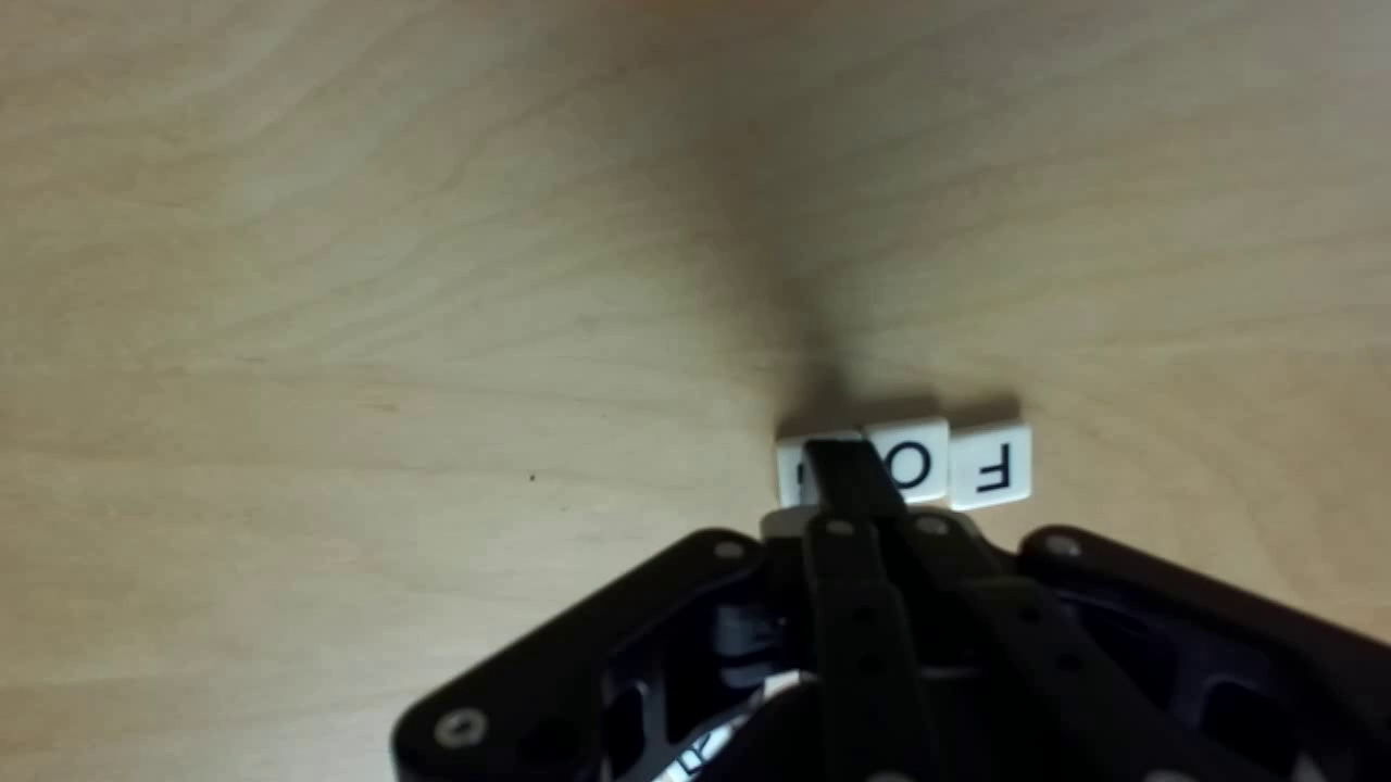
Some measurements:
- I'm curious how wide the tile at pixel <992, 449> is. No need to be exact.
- Around 2 cm.
